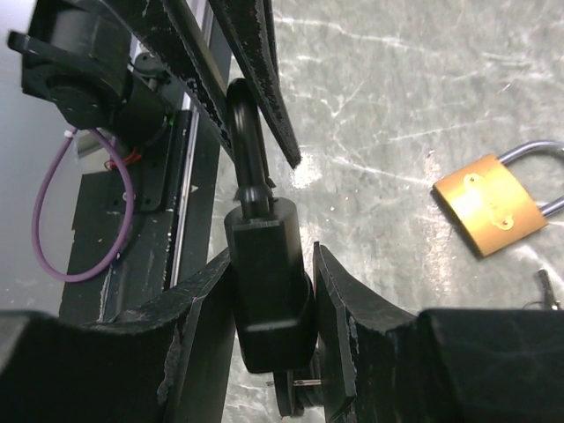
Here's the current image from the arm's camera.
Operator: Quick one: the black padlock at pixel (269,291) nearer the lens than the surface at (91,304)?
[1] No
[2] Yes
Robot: 2
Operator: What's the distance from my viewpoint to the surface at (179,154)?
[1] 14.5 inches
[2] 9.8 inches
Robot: 1
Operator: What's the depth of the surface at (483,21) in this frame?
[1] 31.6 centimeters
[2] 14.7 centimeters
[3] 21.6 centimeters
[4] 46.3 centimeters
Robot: 1
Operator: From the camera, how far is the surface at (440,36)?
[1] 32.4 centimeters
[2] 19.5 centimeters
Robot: 1
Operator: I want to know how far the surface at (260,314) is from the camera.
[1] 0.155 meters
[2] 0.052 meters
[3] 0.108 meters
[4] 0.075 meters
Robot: 3
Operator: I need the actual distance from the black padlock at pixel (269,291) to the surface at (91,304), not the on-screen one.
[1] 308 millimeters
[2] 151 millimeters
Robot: 1
